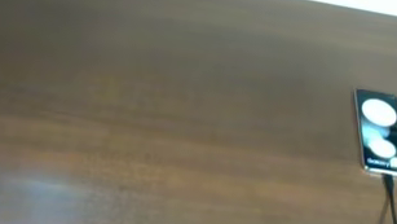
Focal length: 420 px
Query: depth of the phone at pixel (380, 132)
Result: ~599mm.
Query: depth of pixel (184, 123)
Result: ~586mm.
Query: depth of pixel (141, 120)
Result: ~585mm.
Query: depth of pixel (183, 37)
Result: ~724mm.
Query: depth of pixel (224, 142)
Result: ~567mm.
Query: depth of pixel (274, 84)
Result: ~661mm.
